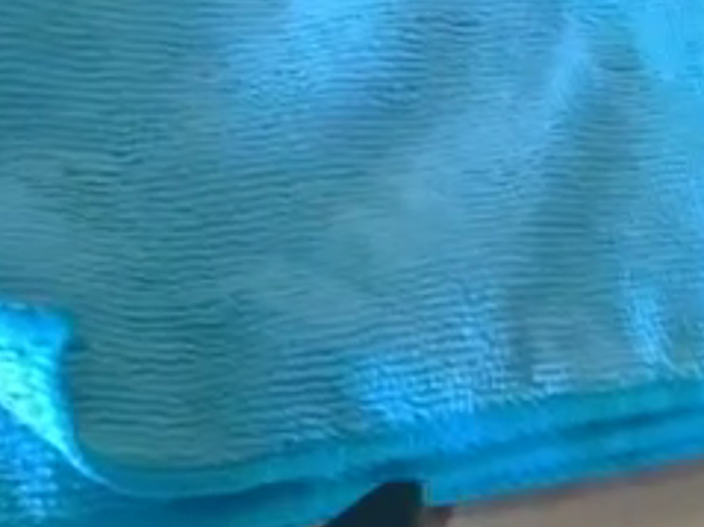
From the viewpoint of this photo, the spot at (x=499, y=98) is 19 cm away.
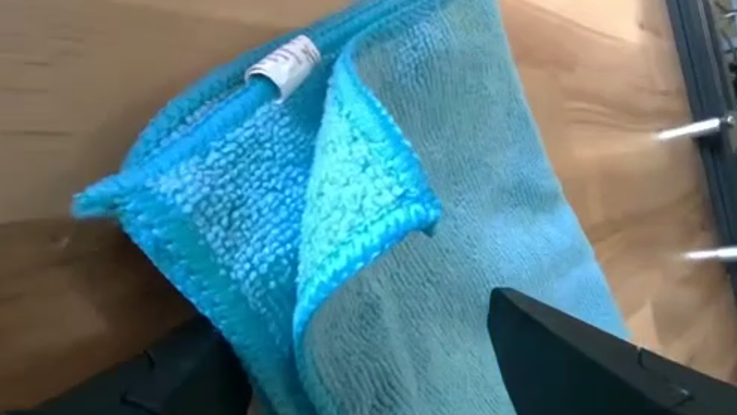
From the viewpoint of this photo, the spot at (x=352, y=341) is 11 cm away.
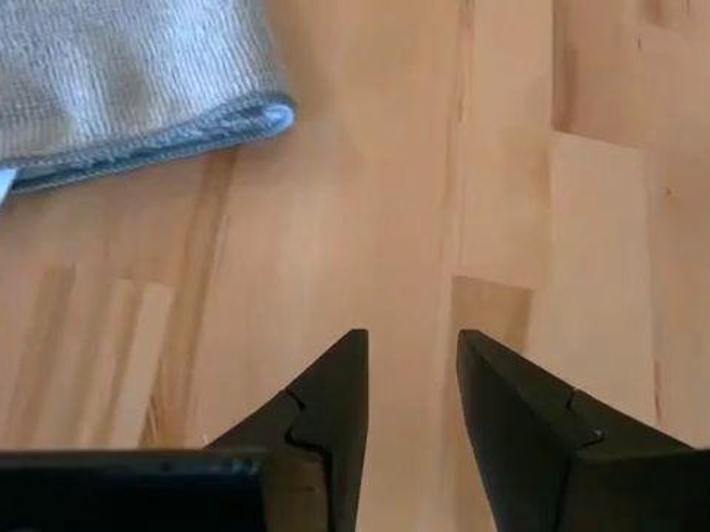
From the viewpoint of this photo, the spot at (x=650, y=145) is 21 cm away.
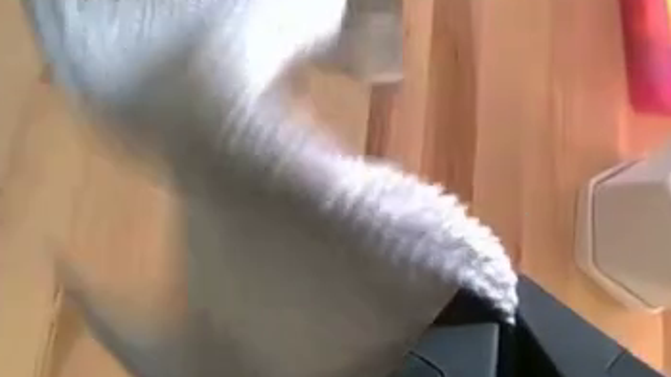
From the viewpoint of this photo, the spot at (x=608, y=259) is 44 cm away.
